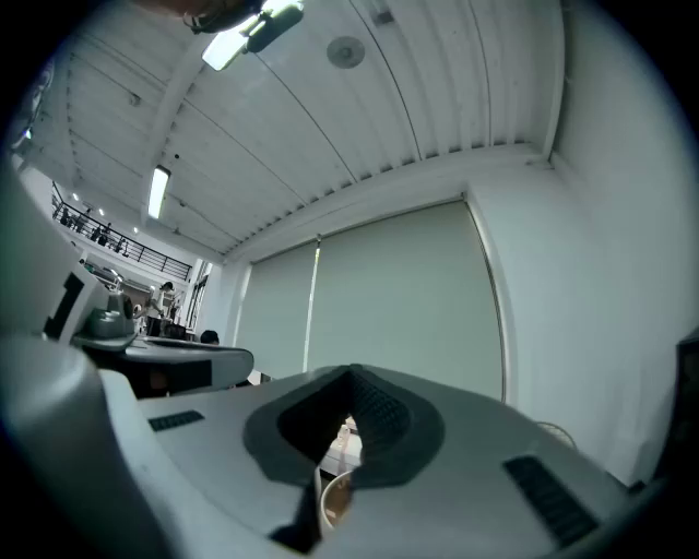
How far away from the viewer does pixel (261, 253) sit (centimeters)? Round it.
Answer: 265
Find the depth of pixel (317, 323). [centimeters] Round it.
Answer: 168
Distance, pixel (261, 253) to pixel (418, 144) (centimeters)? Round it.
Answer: 275
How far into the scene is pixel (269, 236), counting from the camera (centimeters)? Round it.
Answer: 228
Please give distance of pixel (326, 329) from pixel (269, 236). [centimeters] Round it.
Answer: 166
